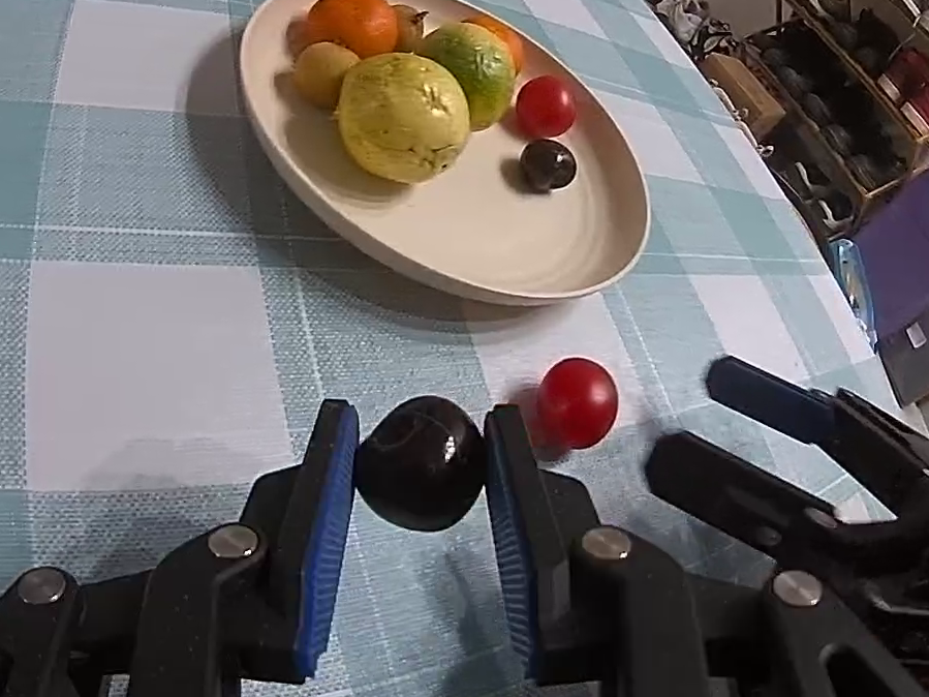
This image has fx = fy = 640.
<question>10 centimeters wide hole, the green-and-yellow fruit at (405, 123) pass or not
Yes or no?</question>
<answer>yes</answer>
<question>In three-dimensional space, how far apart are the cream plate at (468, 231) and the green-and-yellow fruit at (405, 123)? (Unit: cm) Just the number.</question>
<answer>6.1</answer>
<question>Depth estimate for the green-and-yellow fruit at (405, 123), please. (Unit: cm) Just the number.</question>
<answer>23.2</answer>
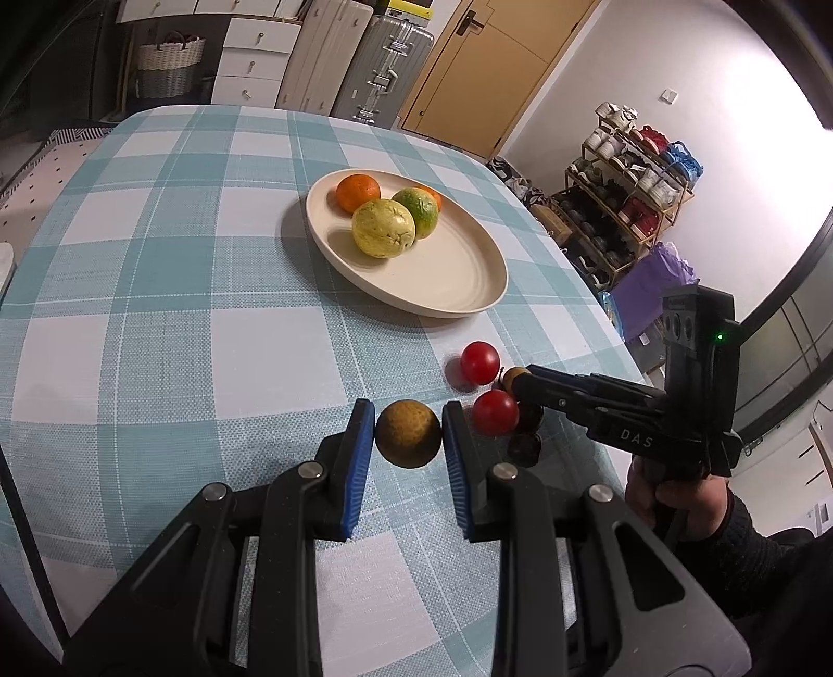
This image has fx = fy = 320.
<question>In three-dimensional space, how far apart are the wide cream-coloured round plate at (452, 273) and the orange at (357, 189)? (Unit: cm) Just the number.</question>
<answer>12.4</answer>
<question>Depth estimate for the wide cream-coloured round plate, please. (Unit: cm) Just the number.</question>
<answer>31.3</answer>
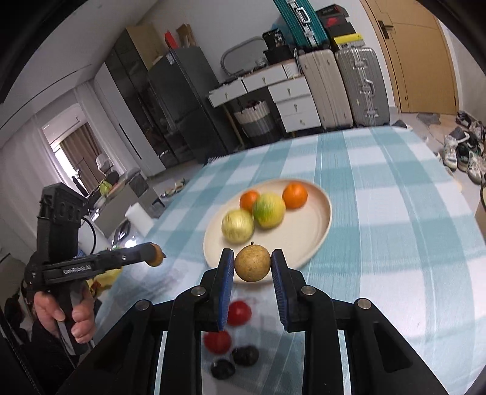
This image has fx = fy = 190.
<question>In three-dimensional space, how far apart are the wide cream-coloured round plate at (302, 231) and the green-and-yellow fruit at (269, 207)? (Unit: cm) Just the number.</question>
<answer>5.5</answer>
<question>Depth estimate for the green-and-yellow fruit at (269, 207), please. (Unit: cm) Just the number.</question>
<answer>24.9</answer>
